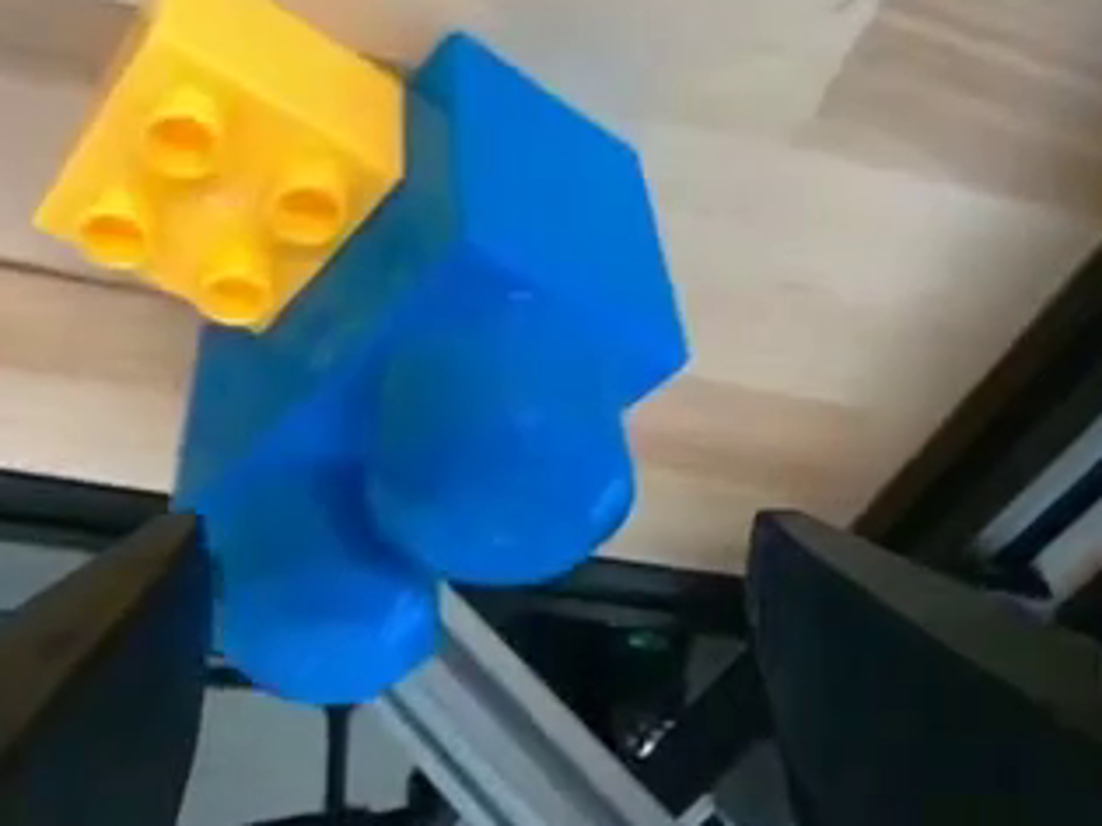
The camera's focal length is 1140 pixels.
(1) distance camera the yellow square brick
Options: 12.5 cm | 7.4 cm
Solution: 12.5 cm
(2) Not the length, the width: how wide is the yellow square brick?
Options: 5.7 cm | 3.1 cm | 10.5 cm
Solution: 3.1 cm
